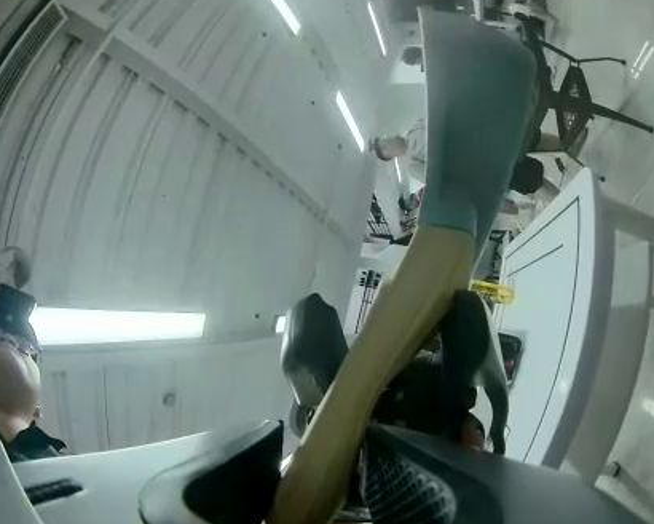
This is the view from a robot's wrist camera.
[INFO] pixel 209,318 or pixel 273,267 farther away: pixel 273,267
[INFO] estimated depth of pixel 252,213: 2.4m
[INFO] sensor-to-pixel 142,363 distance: 1.5m
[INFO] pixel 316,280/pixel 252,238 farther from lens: pixel 316,280
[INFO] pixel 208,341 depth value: 2.1m
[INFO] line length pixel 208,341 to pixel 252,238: 1.1m
